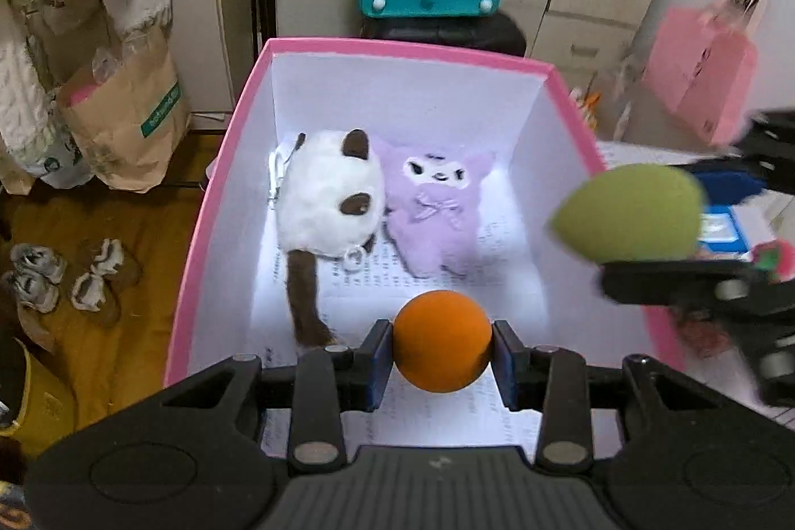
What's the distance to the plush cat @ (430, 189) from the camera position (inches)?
11.5 inches or so.
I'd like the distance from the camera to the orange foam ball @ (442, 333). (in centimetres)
Approximately 13.6 centimetres.
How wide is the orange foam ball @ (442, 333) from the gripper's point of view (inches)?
Approximately 1.3 inches.
